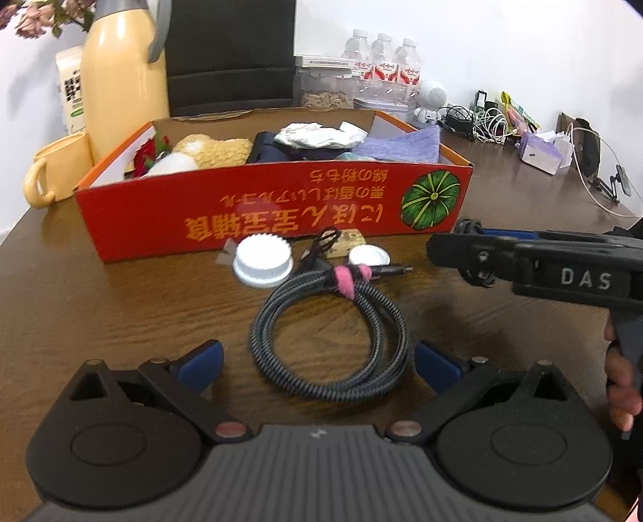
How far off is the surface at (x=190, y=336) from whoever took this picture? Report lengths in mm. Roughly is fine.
167 millimeters
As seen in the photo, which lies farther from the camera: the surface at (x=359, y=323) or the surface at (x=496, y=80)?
the surface at (x=496, y=80)
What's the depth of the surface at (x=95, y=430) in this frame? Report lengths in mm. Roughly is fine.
47 millimeters
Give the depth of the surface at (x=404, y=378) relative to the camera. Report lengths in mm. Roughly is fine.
155 millimeters
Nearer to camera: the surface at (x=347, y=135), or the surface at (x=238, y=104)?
the surface at (x=347, y=135)
